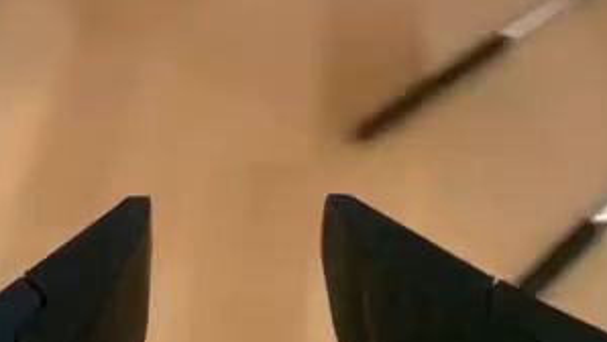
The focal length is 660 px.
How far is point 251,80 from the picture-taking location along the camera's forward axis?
31.8 cm

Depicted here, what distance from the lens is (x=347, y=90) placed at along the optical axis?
0.31 m

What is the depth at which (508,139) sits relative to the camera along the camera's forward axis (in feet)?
0.93

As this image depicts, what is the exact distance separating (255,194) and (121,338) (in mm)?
209

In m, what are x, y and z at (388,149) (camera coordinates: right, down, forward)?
(0.034, -0.010, 0.288)

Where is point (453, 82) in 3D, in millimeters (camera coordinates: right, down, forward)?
(63, -39, 301)

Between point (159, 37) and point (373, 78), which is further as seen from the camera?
point (159, 37)

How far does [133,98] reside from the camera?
1.055ft

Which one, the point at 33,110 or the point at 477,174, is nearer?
the point at 477,174

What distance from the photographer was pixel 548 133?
0.28 metres

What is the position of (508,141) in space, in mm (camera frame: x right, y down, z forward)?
(80, -13, 283)

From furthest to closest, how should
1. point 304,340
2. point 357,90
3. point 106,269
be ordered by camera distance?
point 357,90 → point 304,340 → point 106,269

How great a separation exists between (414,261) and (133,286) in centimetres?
3.4

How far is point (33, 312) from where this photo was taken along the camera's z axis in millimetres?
63

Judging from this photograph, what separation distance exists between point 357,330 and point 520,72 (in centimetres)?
23.1

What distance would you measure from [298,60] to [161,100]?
0.07 metres

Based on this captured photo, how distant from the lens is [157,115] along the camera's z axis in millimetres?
314

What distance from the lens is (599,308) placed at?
24.6 cm

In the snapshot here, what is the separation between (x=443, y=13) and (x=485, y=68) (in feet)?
0.13

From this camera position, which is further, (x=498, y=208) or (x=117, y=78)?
(x=117, y=78)

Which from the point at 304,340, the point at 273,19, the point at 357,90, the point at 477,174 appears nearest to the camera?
the point at 304,340

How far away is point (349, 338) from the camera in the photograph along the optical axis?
0.10 m

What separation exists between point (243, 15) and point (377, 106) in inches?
3.64
